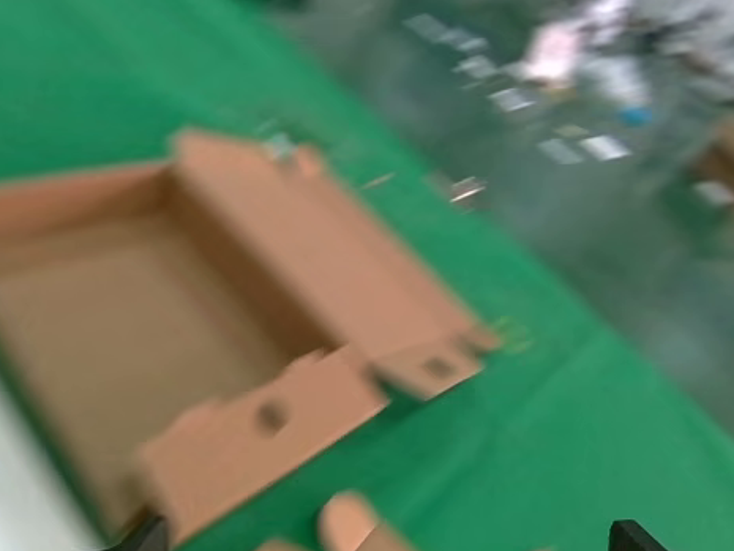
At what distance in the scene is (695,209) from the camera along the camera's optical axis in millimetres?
3461

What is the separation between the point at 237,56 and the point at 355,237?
34.4 centimetres

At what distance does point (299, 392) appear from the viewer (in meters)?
0.38

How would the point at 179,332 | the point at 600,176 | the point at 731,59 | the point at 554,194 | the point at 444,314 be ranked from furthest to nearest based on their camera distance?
1. the point at 731,59
2. the point at 600,176
3. the point at 554,194
4. the point at 444,314
5. the point at 179,332

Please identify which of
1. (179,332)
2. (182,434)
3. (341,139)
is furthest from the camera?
(341,139)

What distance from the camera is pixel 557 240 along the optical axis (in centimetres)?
253.3

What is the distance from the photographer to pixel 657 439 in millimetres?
602

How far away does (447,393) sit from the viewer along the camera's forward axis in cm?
52.9

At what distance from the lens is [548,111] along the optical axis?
3566mm

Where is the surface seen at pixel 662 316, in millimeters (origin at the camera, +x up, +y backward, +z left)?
(-162, -2456, -1162)

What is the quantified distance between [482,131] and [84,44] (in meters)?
2.49

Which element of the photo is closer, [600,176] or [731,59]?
[600,176]

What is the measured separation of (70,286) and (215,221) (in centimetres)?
12.0

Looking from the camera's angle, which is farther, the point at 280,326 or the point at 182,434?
the point at 280,326

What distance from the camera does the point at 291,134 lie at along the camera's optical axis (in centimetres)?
72.3

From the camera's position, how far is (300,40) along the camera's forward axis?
2807 mm

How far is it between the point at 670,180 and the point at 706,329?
1.34 m

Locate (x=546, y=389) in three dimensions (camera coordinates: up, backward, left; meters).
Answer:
(-0.107, -0.589, -0.170)

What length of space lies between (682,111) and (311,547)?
16.812 feet

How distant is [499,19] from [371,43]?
168.1 cm

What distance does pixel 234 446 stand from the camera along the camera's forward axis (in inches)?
13.22

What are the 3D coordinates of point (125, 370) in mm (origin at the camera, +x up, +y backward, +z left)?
(-62, -402, 159)

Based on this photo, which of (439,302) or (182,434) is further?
(439,302)
